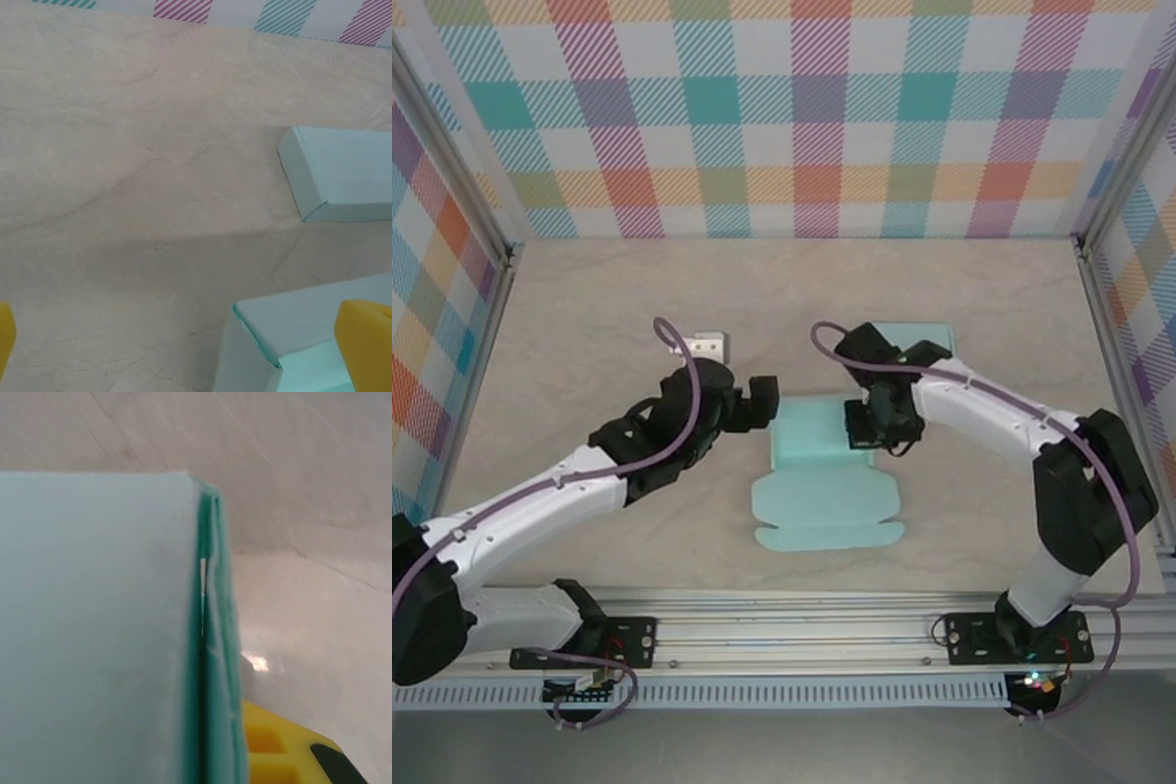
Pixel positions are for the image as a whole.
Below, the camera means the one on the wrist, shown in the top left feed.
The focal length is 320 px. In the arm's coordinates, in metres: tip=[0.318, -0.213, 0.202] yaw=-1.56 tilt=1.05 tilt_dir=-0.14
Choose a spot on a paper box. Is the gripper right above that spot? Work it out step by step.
Paper box: pixel (308, 318)
Where the gripper would land: (114, 370)
Gap right in the image ≈ 0.089 m
Gap up in the image ≈ 0.016 m
Image right, in the arm's axes = (cos(yaw), sin(yaw)) = (cos(-1.56), sin(-1.56)) = (0.011, -1.000)
Image up, in the arm's axes = (-sin(yaw), cos(yaw)) = (1.000, 0.011)
Move = gap right · image right + gap up · image up = 0.089 · (0.011, -1.000) + 0.016 · (1.000, 0.011) = (0.017, -0.089) m
Target = tip + move = (0.318, -0.213) + (0.017, -0.089) = (0.335, -0.302) m
Distance to move = √(0.017² + (-0.089)²) = 0.091 m
Lined up (within 0.02 m)? 0.091 ≥ 0.02, so no
